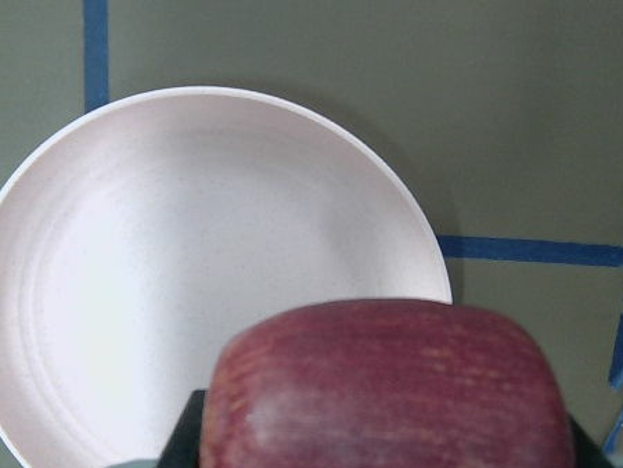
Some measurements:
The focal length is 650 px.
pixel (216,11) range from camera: 10.5 in
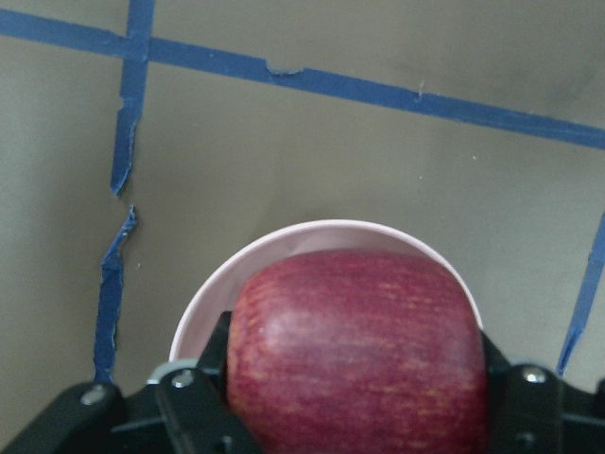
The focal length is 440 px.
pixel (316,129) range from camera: 7.9 in
